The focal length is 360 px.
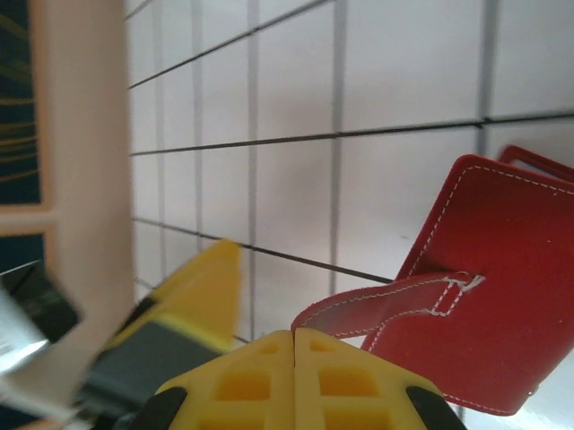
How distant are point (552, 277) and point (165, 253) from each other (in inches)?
17.24

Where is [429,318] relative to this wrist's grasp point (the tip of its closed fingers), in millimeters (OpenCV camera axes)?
(67, 14, 79)

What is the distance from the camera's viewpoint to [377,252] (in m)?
0.24

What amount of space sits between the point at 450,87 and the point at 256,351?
0.19m

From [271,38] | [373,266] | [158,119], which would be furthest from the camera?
[158,119]

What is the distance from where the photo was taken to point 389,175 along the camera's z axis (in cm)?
23.2

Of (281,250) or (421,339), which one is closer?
(421,339)

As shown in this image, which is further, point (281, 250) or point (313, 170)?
point (281, 250)

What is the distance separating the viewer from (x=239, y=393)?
7.2 cm

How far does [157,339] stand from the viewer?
136 mm

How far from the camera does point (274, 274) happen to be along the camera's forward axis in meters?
0.32

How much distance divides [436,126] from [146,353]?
192 millimetres

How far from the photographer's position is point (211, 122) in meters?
0.38

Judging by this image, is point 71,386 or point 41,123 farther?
point 41,123

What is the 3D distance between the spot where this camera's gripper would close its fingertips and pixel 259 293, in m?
0.25

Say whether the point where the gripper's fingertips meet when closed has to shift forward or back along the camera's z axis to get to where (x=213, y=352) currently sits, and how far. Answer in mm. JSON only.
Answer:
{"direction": "forward", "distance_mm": 47}

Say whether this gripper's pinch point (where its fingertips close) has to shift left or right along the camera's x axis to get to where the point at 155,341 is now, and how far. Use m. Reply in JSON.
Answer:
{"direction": "left", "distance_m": 0.053}

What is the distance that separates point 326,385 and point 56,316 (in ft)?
0.56

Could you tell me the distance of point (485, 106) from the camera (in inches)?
7.40

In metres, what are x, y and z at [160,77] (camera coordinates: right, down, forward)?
(-0.165, -0.185, 0.460)

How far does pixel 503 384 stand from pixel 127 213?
557mm

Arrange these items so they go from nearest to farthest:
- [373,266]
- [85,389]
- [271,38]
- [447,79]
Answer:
[85,389] → [447,79] → [373,266] → [271,38]

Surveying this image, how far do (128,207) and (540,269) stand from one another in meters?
0.56

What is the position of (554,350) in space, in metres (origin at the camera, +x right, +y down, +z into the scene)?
(0.128, 0.063, 0.167)

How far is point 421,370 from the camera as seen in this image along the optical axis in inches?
7.21

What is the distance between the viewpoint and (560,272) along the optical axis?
5.99 inches

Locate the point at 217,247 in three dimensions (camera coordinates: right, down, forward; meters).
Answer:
(-0.044, 0.018, 0.225)
